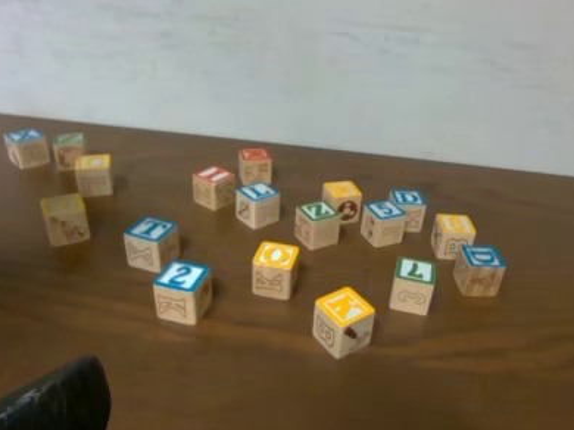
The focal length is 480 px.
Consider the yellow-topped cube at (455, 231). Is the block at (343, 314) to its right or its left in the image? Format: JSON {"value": "left"}
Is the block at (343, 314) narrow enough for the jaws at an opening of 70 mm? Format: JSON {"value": true}
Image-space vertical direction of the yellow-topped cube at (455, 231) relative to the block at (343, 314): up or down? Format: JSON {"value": "up"}
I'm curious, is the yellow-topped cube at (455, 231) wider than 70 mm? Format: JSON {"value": false}
